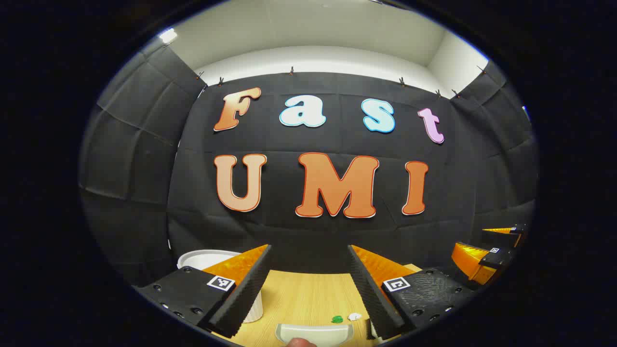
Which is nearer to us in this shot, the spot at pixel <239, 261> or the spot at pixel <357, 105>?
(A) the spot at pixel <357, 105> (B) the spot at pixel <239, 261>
B
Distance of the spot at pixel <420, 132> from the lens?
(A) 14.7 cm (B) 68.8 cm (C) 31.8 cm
B
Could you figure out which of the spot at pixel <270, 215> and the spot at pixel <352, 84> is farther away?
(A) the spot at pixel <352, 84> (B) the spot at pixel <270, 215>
A
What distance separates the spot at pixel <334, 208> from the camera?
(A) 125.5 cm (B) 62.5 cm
B
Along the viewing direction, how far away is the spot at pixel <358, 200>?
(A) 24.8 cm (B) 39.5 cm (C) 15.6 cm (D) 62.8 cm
D
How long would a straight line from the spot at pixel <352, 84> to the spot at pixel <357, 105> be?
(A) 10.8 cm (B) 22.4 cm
B
